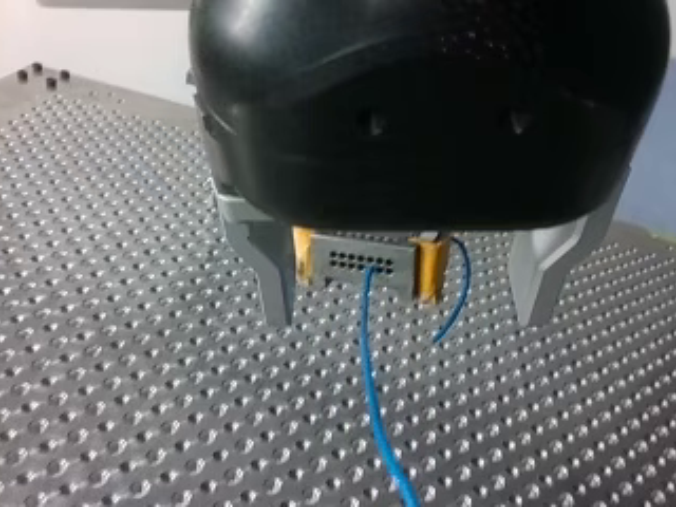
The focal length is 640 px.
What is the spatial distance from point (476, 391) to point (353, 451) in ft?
0.343

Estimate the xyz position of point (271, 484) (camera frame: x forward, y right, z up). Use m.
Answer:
(0.327, -0.034, -0.119)

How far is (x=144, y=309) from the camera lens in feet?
1.377

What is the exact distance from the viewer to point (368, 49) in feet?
0.235

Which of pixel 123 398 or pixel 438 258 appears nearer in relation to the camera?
pixel 438 258

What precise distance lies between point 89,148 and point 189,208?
0.122 meters

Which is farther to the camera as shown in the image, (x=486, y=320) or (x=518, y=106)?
(x=486, y=320)

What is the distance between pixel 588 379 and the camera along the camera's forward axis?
0.451 meters

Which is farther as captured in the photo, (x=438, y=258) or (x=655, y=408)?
(x=655, y=408)

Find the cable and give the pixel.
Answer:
(377, 400)

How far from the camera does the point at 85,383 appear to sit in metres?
0.356

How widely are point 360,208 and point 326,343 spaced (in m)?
0.343

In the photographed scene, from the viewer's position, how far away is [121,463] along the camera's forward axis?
31.7 cm

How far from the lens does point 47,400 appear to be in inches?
13.40

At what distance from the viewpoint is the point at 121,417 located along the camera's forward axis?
0.342m

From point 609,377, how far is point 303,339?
0.225 m

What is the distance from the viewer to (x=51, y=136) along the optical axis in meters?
0.589

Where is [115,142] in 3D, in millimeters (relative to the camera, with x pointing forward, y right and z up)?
(604, -205, 102)
